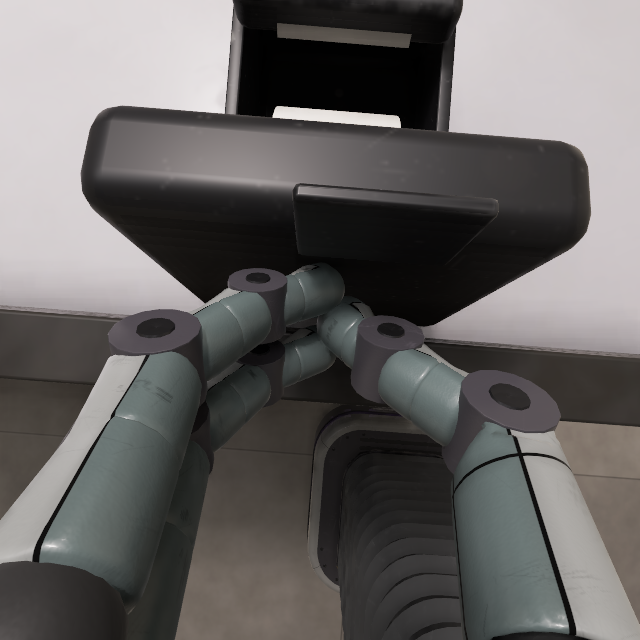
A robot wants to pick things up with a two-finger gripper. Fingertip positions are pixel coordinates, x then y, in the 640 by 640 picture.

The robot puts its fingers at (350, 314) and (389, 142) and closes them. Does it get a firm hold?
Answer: Yes

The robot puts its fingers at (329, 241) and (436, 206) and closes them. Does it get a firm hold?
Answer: No

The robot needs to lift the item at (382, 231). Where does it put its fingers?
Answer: [[381, 279], [385, 170]]

